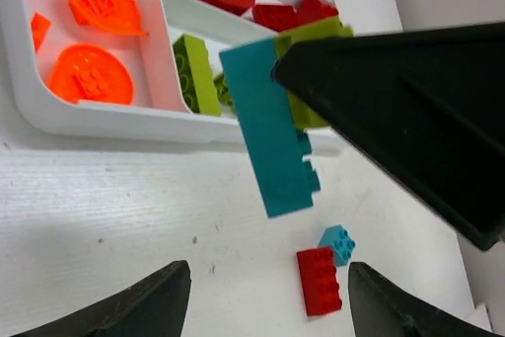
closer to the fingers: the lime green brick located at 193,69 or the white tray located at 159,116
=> the white tray
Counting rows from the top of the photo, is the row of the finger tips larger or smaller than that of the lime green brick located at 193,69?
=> larger
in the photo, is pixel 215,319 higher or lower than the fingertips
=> lower
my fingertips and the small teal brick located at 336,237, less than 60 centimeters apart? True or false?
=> true
